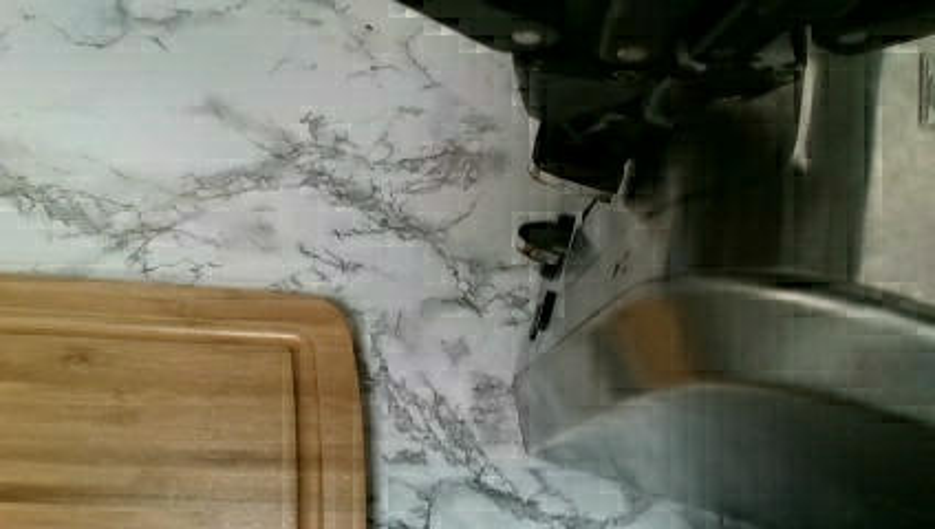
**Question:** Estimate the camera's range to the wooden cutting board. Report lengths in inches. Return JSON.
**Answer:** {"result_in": 10.3}

